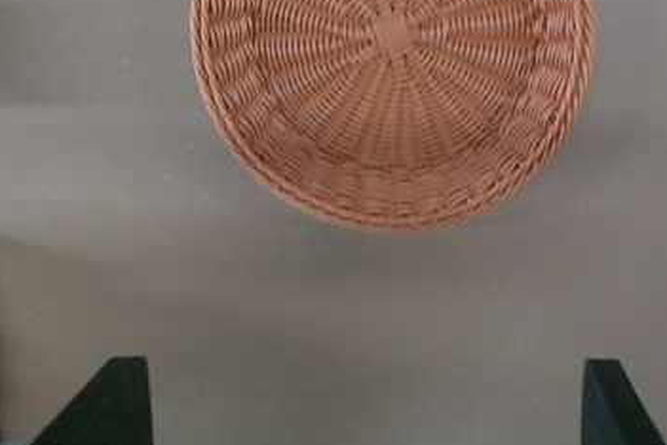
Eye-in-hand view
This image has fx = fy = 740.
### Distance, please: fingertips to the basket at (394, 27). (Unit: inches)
16.9in away.

